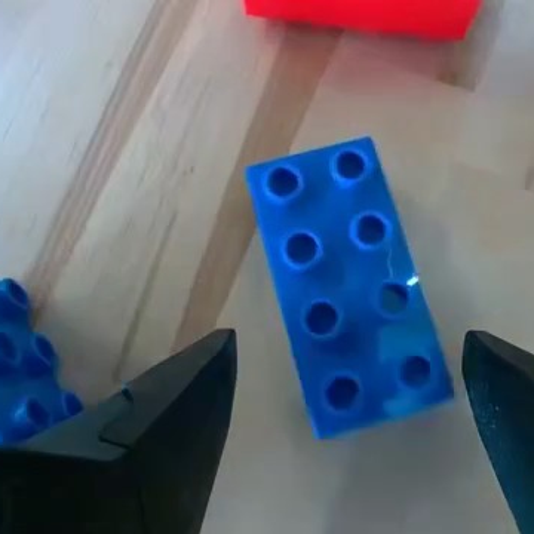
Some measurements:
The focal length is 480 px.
[INFO] the blue block at (347, 285) depth: 106 millimetres
[INFO] TCP vertical move in camera frame for the blue block at (347, 285): Up
[INFO] the blue block at (347, 285) offset from gripper (L/R): 3 millimetres to the left
